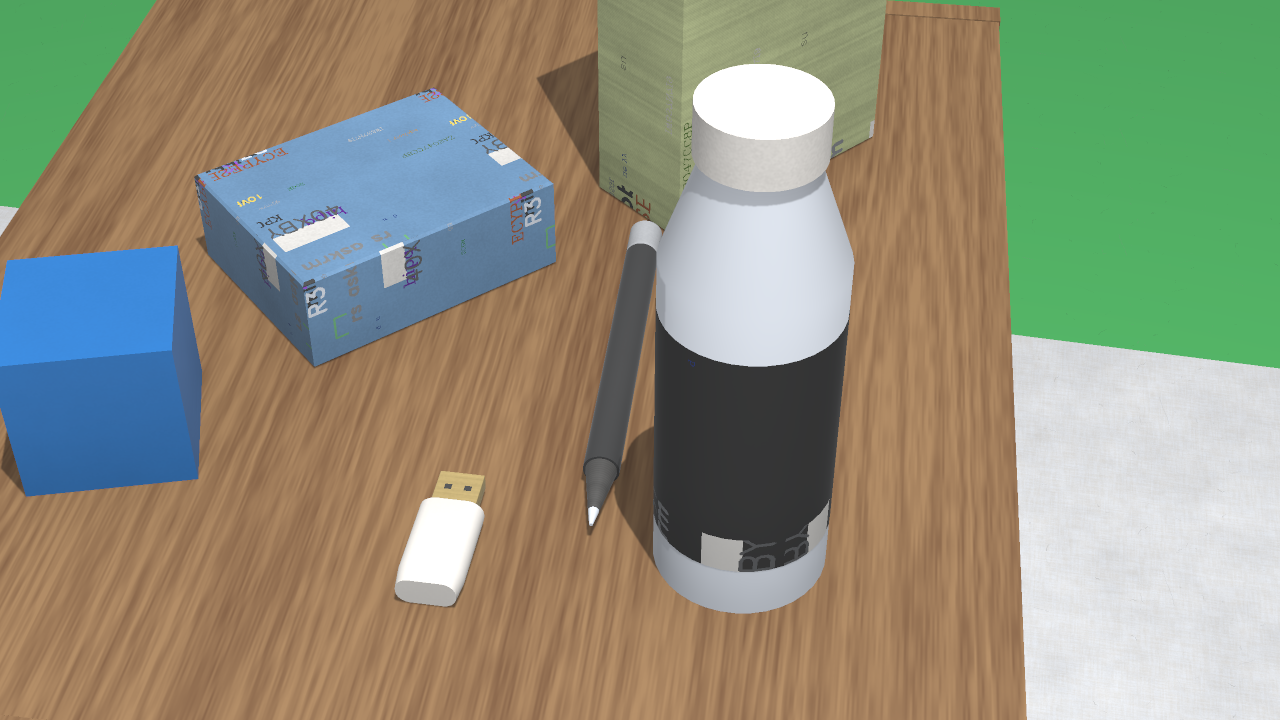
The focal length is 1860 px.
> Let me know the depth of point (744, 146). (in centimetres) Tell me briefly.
In camera coordinates, point (744, 146) has a depth of 38.2 cm.
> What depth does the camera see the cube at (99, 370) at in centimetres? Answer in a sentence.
Along the camera's viewing axis, the cube at (99, 370) is 46.9 cm out.
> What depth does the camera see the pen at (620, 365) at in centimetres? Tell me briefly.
The depth at the pen at (620, 365) is 51.9 cm.
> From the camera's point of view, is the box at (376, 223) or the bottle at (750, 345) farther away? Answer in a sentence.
Comparing the bottle at (750, 345) with the box at (376, 223), the object at greater depth is the box.
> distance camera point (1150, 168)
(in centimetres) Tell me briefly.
Looking through the camera, point (1150, 168) is about 304.4 cm away.
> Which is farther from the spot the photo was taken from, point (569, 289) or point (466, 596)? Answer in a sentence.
Comparing point (466, 596) and point (569, 289), the more distant object is point (569, 289).
